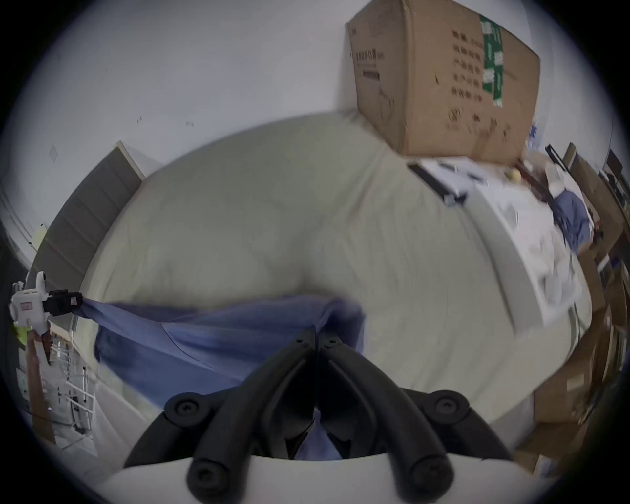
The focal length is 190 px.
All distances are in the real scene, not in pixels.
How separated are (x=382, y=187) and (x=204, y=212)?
423 mm

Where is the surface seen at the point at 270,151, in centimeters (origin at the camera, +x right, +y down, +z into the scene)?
(-14.5, -33.4, 55.1)

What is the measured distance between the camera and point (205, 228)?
1.237ft

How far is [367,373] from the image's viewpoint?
62 mm

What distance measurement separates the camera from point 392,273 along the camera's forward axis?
25.1cm

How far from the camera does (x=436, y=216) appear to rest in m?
0.296

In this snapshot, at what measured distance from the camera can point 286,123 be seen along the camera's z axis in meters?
0.732

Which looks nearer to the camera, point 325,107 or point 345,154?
point 345,154

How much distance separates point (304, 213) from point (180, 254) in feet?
0.938

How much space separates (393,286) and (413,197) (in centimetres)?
20.2

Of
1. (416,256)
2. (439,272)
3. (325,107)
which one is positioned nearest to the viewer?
(439,272)

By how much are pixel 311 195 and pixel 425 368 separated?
0.357 metres

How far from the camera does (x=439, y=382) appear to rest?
0.156 meters

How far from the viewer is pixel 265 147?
1.919 ft

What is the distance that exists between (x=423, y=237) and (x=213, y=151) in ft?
3.012

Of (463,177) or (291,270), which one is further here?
(463,177)

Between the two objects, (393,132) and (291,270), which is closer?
(291,270)

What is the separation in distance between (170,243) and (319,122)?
72.0 cm

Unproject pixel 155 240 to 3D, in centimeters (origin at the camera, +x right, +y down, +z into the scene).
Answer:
(-44.7, -3.3, 40.0)

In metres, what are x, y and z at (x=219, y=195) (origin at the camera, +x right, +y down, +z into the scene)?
(-0.256, -0.155, 0.448)

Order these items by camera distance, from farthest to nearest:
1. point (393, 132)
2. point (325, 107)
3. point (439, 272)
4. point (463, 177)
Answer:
1. point (325, 107)
2. point (393, 132)
3. point (463, 177)
4. point (439, 272)

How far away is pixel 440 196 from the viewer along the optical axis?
0.321 m

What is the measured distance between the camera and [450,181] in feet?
1.068
